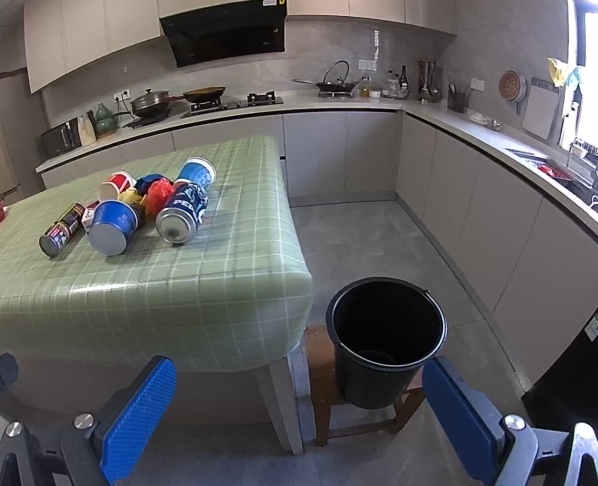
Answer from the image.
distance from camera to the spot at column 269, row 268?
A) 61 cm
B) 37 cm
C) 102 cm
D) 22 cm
B
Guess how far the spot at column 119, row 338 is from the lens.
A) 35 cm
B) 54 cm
A
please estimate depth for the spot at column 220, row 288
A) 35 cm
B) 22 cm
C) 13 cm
A
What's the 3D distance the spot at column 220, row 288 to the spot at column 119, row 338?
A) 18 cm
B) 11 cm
A
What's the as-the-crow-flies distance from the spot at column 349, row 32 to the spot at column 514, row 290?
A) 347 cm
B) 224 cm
B
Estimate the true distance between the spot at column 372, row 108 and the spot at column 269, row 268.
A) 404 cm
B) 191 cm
B
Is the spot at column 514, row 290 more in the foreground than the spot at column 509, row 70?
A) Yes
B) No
A
